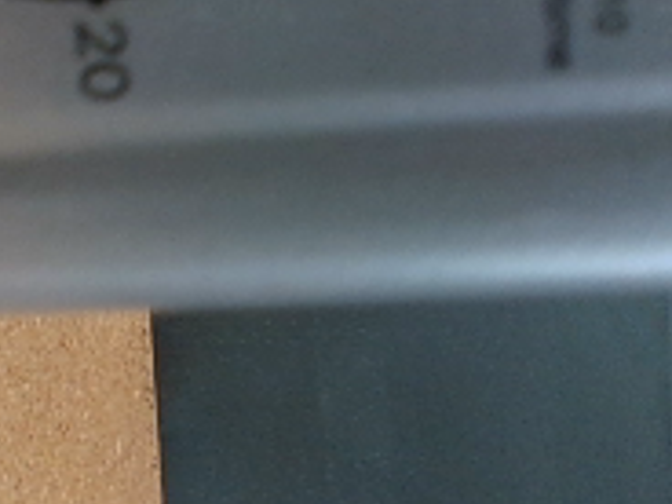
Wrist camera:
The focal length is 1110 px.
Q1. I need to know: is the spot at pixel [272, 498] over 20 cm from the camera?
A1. yes

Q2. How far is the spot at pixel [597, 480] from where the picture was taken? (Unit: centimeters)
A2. Depth: 42.5 cm.

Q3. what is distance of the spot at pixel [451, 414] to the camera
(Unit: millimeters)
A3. Estimated at 430 mm.

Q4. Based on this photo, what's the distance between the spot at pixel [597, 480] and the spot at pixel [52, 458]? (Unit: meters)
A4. They're about 0.200 m apart.

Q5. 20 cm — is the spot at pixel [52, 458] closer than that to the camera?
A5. no

